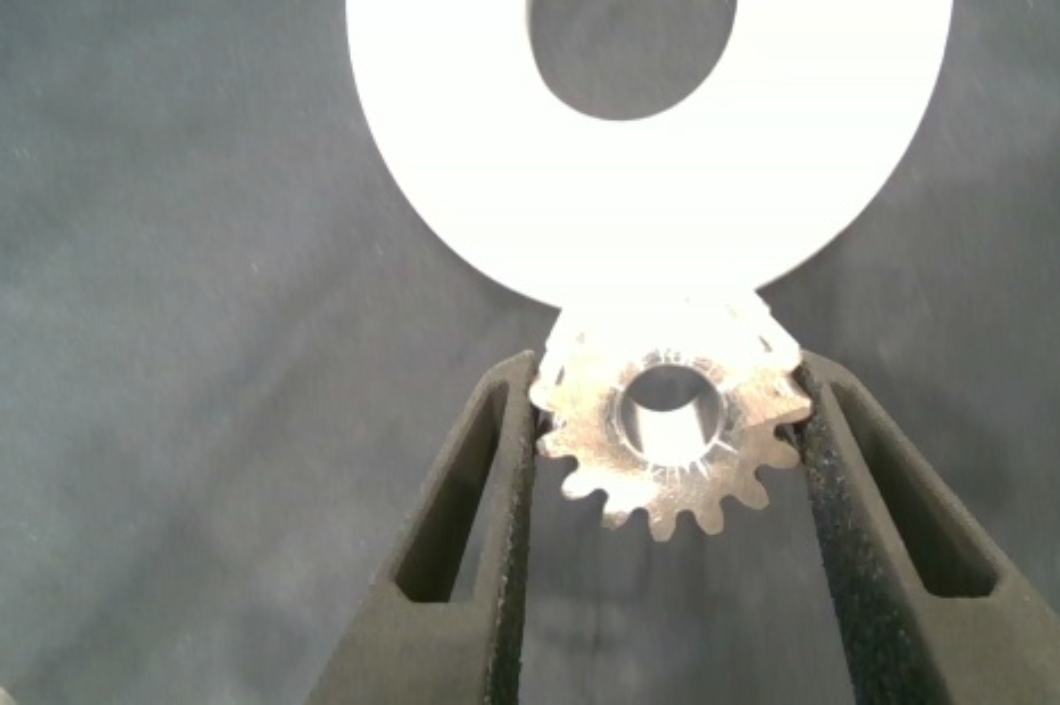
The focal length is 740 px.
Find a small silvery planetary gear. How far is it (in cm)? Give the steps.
Pixel: (672, 451)
Edge pixels: (551, 428), (807, 412)
Apparent size = sqrt((807 - 551)**2 + (428 - 412)**2) = 256 px
Actual size ~ 3.8 cm
Depth = focal length * actual size / apparent size = 740 * 3.8 / 256 = 11.0 cm
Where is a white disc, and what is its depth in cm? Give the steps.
Pixel: (678, 203)
Edge pixels: (381, 152), (904, 152)
Apparent size = 904 - 381 = 523 px
Actual size ~ 12.6 cm
Depth = focal length * actual size / apparent size = 740 * 12.6 / 523 = 17.8 cm
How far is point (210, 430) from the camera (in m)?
0.219
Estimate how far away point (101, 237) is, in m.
0.213
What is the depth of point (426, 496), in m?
0.090
